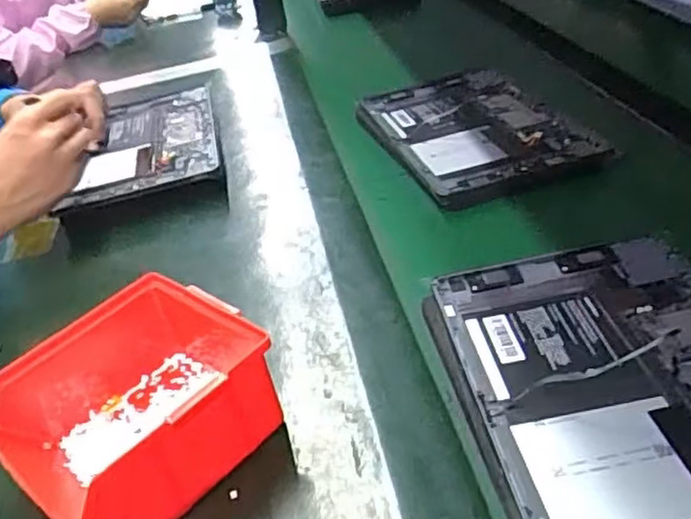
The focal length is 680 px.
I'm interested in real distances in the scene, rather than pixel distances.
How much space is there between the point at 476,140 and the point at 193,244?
0.936 feet

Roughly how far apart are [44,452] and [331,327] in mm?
194

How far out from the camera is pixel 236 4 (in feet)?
4.086

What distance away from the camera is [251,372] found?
0.362m

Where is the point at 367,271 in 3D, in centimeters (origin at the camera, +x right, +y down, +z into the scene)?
(1.7, 0.9, 51.2)

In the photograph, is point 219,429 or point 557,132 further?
point 557,132

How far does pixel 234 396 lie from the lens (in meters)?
0.356

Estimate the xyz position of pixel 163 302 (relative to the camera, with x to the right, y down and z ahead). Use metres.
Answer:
(-0.124, 0.029, 0.461)

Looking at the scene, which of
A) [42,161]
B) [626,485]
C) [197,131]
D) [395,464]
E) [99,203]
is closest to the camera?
[626,485]

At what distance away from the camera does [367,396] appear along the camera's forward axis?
0.407 m

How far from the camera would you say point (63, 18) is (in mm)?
1156

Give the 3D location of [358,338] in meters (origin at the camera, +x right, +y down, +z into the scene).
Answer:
(0.009, 0.053, 0.453)

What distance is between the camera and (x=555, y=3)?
113.6 cm

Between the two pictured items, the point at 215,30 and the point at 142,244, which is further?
the point at 215,30

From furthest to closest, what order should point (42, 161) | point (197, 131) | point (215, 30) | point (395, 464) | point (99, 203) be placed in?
1. point (215, 30)
2. point (197, 131)
3. point (99, 203)
4. point (42, 161)
5. point (395, 464)

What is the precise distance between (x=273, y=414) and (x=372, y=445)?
60 millimetres

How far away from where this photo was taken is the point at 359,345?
0.448 metres

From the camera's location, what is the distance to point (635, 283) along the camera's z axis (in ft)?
1.464

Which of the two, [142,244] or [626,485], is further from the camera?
[142,244]

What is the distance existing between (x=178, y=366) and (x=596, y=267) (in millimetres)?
293

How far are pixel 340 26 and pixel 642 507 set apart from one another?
1034 mm

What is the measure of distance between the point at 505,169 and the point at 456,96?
0.186 metres

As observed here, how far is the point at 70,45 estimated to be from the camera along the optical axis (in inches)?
46.42
